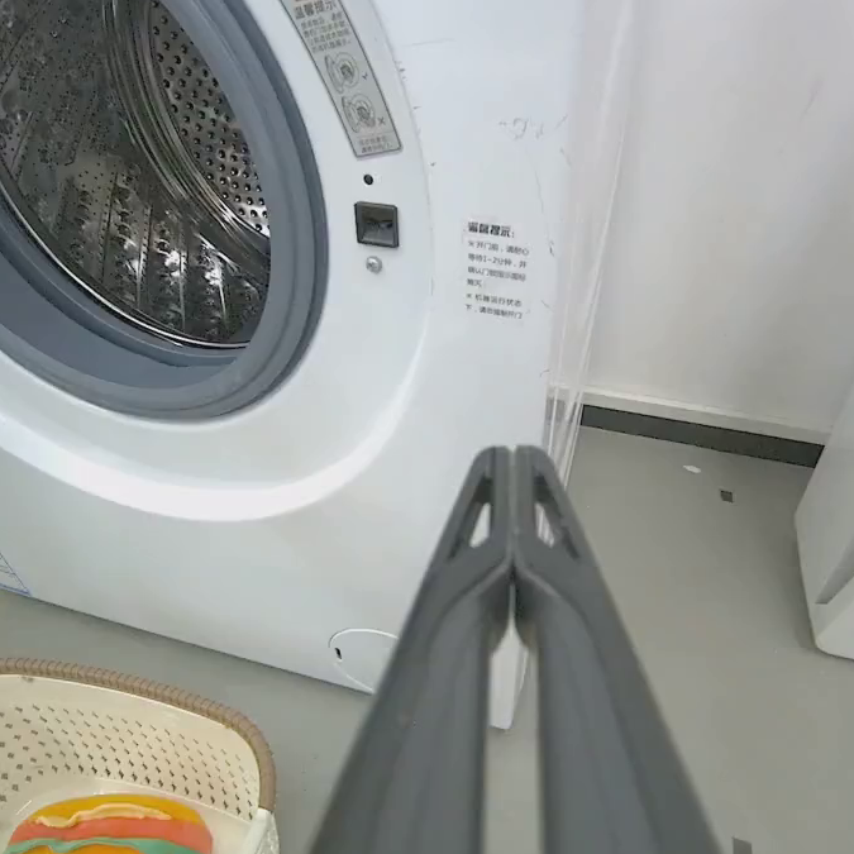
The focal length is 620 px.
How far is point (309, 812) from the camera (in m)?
0.530
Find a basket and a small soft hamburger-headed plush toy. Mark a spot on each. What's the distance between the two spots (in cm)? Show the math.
Basket: pixel (28, 734), depth ≈ 50.9 cm
Small soft hamburger-headed plush toy: pixel (118, 841), depth ≈ 43.5 cm
Gap across the image ≈ 12.8 cm
Depth gap = 50.9 - 43.5 = 7.4 cm
Straight-line distance = √(gap across the image² + depth gap²) = √(12.8² + 7.4²) = 14.8 cm
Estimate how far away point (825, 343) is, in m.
0.802
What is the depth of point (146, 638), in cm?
66.1
